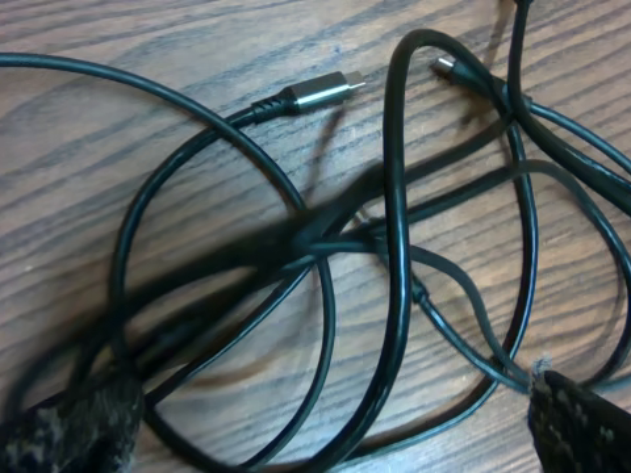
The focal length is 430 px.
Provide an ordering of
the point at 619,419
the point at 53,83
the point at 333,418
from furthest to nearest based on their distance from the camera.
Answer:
the point at 333,418 > the point at 53,83 > the point at 619,419

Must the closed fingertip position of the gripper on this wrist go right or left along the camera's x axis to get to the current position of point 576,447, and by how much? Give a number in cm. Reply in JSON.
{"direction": "right", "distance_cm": 4.3}

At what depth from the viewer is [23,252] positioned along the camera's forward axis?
152mm

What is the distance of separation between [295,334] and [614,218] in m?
0.155

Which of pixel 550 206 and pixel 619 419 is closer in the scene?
pixel 619 419

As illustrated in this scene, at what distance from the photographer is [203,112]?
6.09 inches

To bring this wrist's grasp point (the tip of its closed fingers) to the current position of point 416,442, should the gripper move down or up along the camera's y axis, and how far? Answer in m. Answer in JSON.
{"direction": "down", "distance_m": 0.053}

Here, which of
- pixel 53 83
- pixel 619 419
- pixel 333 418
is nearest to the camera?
pixel 619 419

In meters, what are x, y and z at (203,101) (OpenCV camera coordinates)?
(-0.041, -0.049, 0.158)

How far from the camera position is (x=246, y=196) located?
16.2cm

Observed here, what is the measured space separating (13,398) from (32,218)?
0.063 m

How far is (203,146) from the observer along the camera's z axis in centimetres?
15.8

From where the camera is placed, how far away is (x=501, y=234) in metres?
0.179

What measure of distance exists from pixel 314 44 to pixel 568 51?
4.45 inches

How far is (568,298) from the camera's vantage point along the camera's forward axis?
186mm

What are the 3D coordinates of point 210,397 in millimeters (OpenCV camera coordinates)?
(-39, 61, 164)

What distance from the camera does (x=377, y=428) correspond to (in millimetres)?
175

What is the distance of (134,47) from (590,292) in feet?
0.703

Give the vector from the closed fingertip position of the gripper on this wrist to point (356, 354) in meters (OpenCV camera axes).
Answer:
(0.012, 0.014, 0.077)

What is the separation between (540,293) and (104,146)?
0.610ft

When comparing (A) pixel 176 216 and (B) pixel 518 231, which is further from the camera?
(B) pixel 518 231

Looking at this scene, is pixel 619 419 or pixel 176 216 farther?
pixel 176 216

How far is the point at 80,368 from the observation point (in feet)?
0.508

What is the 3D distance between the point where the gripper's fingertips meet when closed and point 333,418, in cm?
8.7

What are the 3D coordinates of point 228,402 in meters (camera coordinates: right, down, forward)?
(-0.033, 0.064, 0.165)

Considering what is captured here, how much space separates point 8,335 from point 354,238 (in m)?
0.126

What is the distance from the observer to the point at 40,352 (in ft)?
0.506
